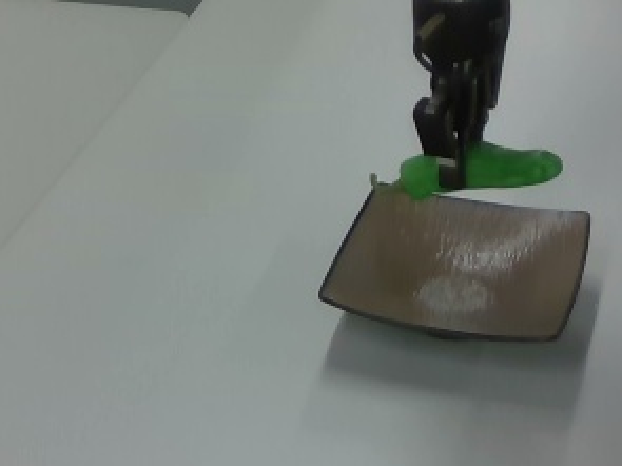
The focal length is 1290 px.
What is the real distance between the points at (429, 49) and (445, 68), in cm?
2.0
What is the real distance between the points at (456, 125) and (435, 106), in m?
0.048
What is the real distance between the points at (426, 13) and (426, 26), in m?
0.011
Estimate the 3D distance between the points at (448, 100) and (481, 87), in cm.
4.3
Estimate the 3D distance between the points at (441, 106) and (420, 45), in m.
0.054
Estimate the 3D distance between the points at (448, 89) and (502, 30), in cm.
6.2
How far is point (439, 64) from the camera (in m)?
1.027
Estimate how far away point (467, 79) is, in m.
1.045
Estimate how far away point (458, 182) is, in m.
1.101
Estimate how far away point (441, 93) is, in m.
1.031
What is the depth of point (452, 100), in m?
1.043
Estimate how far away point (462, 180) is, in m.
1.098
